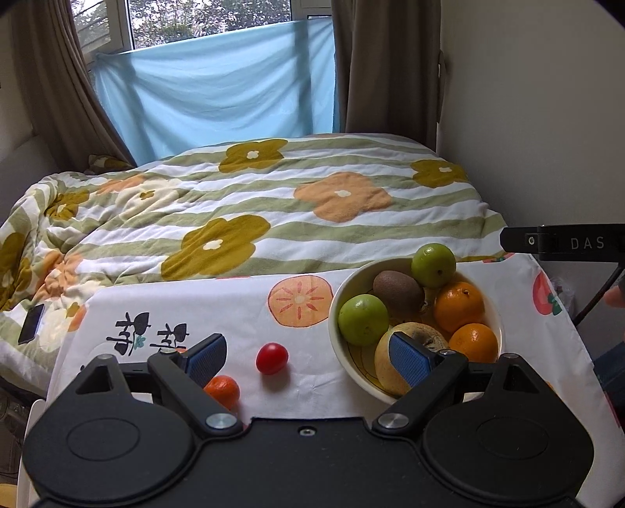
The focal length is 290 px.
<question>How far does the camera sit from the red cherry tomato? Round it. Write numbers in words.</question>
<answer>twenty-eight centimetres</answer>
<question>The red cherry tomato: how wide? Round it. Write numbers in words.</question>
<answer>four centimetres</answer>
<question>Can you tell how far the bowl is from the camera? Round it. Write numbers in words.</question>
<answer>twenty-eight centimetres</answer>
